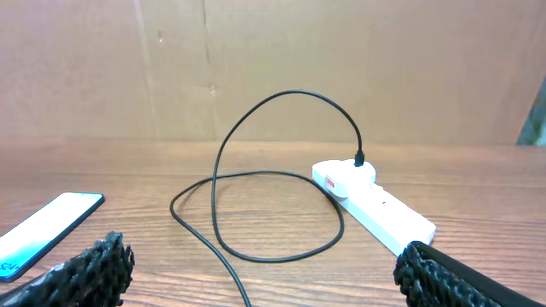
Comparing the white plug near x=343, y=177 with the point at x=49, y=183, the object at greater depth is the point at x=49, y=183.
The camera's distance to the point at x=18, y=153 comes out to 60.9 centimetres.
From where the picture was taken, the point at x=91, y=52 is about 59.6 centimetres away.
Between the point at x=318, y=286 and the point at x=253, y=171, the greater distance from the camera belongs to the point at x=253, y=171.
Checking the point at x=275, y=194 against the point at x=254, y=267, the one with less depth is the point at x=254, y=267.
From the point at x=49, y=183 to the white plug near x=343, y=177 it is 50.4 centimetres.
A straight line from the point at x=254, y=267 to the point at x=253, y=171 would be 21.8 centimetres long.
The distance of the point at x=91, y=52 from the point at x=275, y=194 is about 51.0 centimetres.
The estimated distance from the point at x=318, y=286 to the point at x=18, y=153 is 70.3 centimetres.
